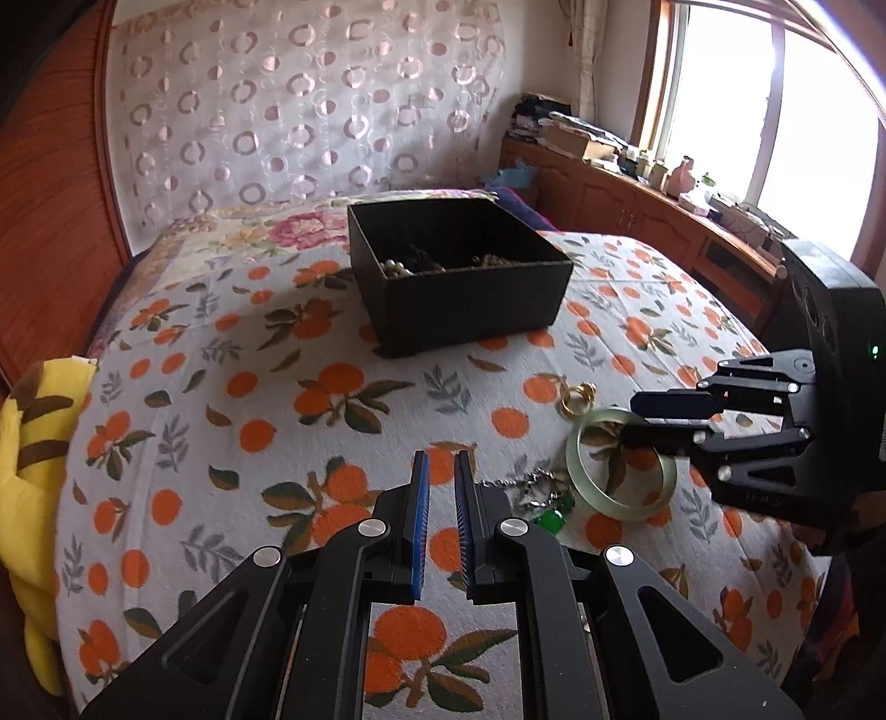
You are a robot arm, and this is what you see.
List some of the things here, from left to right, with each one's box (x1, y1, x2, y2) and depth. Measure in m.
1. black box: [348, 198, 573, 357]; 0.189 m
2. jewelry: [380, 259, 413, 279]; 0.251 m
3. jewelry: [409, 244, 445, 272]; 0.259 m
4. jewelry: [472, 254, 520, 268]; 0.257 m
5. jewelry: [480, 469, 575, 520]; 0.151 m
6. jewelry: [533, 490, 575, 534]; 0.141 m
7. green pendant: [535, 510, 565, 534]; 0.141 m
8. wooden cabinet: [536, 167, 580, 231]; 1.620 m
9. cardboard box: [540, 125, 616, 160]; 1.365 m
10. green pendant: [557, 492, 575, 515]; 0.148 m
11. gold ring: [560, 383, 596, 420]; 0.193 m
12. wooden cabinet: [576, 167, 636, 235]; 1.347 m
13. wooden cabinet: [626, 192, 706, 269]; 1.139 m
14. pink bottle: [664, 156, 696, 199]; 1.088 m

